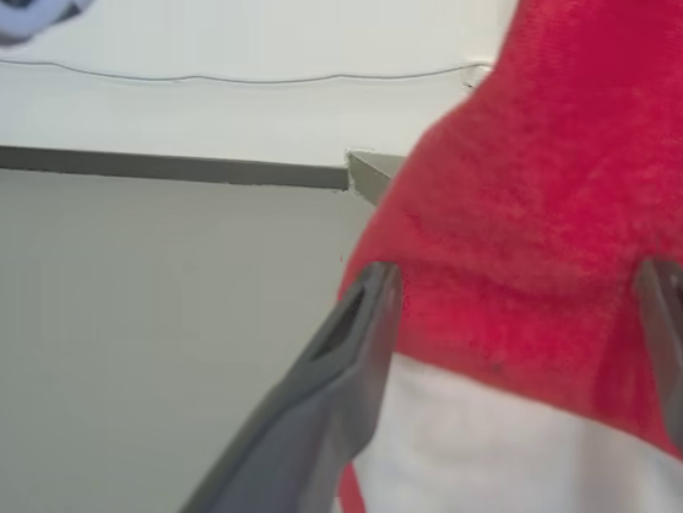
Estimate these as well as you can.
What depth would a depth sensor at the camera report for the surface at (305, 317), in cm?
89.2
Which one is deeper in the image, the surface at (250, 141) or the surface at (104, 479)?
surface at (250, 141)
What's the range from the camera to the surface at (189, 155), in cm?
118.7
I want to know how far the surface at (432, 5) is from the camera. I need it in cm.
91.7
